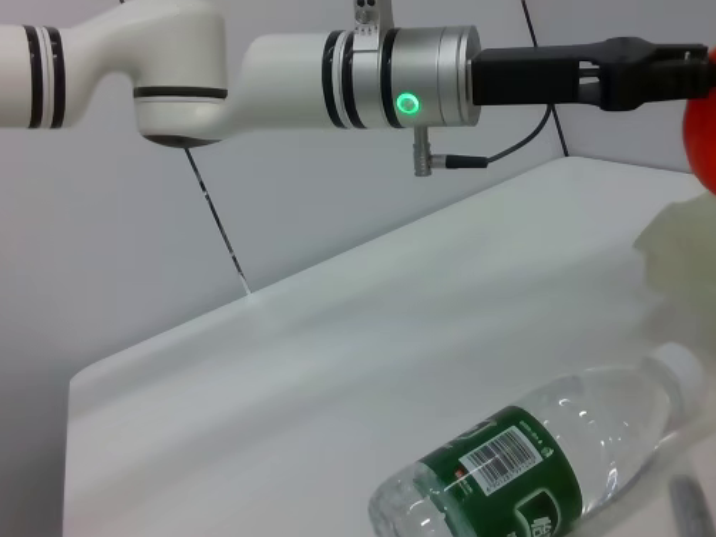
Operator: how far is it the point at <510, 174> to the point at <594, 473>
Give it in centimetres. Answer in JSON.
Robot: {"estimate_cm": 65.3}
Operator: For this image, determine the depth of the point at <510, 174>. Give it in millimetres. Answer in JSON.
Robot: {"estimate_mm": 1005}
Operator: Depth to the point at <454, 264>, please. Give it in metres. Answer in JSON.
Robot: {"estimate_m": 0.802}
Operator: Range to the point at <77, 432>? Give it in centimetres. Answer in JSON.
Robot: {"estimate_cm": 74.8}
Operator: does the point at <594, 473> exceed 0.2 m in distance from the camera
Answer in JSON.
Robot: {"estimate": true}
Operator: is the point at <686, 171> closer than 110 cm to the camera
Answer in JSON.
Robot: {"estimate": true}
